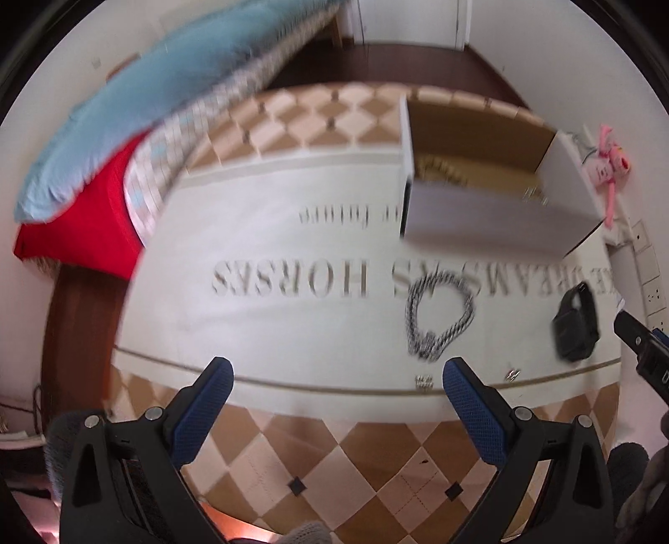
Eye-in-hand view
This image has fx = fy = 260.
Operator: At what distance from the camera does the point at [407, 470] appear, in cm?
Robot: 14.5 centimetres, roughly.
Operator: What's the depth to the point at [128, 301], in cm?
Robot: The point at [128, 301] sits about 23.3 centimetres away.
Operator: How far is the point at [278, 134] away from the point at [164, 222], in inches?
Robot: Looks like 7.4 inches.
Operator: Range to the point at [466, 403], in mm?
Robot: Around 83 millimetres.
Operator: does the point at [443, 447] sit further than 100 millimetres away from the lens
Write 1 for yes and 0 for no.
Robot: 1
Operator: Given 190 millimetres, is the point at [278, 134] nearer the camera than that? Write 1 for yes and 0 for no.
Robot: 0
